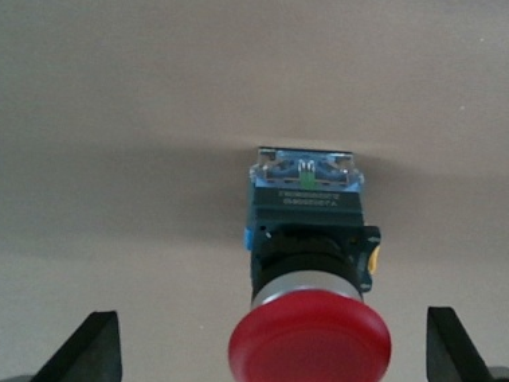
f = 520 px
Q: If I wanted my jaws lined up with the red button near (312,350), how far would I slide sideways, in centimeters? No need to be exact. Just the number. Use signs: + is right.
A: 1
